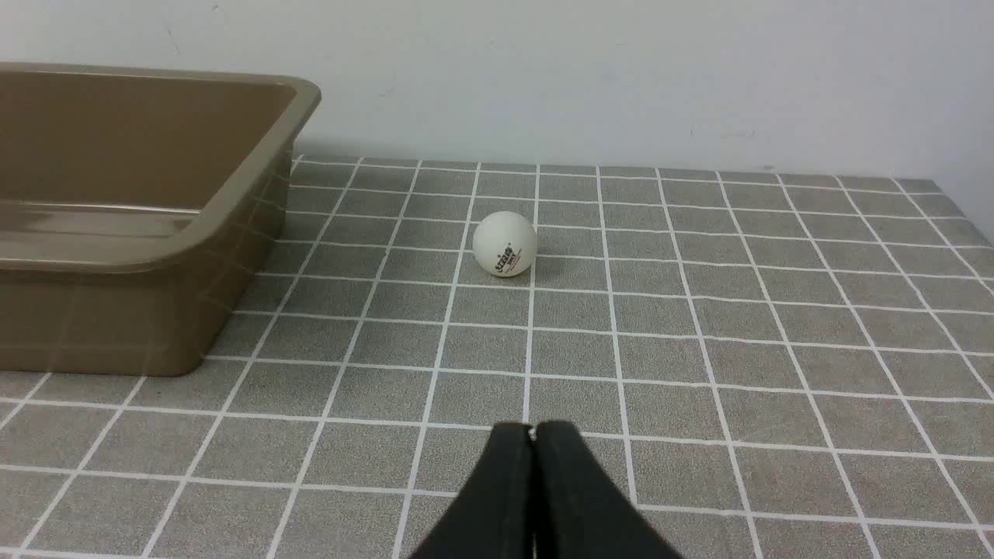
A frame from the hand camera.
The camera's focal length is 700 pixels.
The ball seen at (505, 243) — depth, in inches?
17.2 in
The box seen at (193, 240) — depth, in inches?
11.9 in
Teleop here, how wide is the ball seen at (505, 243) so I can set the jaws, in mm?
43 mm
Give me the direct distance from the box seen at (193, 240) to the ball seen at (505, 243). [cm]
18.9 cm
